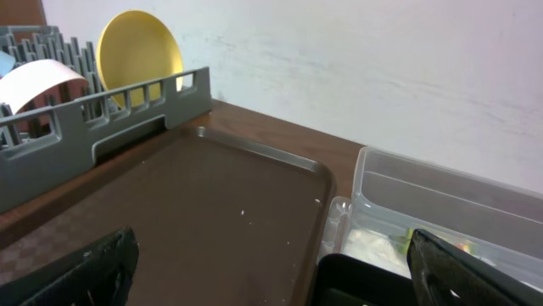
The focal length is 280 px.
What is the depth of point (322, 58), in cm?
57.2
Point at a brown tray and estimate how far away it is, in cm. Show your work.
Location: (221, 203)
Endpoints: (58, 216), (326, 216)
Span in the image = 326 - 58 = 268 px
Real span ~ 32.5 cm
Distance from the camera = focal length * real span / span in the image = 280 * 32.5 / 268 = 34.0 cm
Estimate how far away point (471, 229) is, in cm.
35.0
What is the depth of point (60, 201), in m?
0.328
